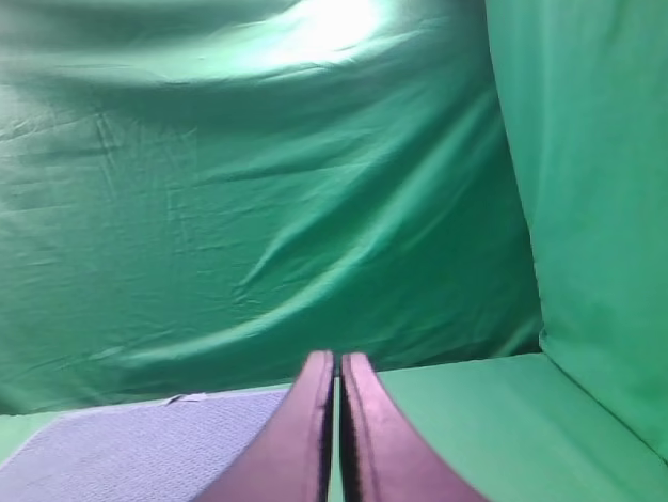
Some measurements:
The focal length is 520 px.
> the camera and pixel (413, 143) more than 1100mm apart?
nope
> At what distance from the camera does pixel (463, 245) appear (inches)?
29.1in
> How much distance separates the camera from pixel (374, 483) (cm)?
7.1cm
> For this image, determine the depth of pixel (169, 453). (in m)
0.633m
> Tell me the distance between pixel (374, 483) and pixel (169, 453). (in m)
0.632m
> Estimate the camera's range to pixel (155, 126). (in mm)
748mm
